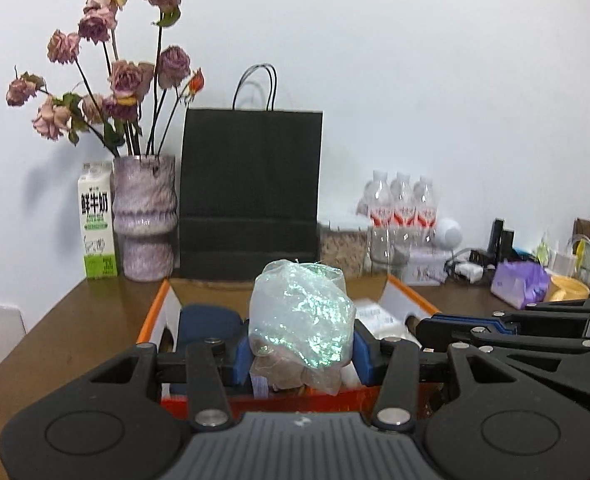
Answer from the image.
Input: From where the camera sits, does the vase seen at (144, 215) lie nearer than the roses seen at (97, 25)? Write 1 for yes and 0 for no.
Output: 0
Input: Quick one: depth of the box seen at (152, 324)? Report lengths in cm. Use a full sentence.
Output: In this image, the depth of the box seen at (152, 324) is roughly 29.0cm.
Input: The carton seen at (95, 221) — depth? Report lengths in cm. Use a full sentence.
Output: The range from the camera to the carton seen at (95, 221) is 52.7cm.
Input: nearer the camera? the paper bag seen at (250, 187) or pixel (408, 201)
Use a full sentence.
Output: Comparing the paper bag seen at (250, 187) and pixel (408, 201), the smaller distance from the camera belongs to the paper bag seen at (250, 187).
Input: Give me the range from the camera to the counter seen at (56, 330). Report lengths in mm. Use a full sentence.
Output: The z-distance from the camera to the counter seen at (56, 330) is 351mm.
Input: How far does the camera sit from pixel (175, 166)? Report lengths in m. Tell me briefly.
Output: From the viewpoint of this photo, pixel (175, 166) is 0.557m away.
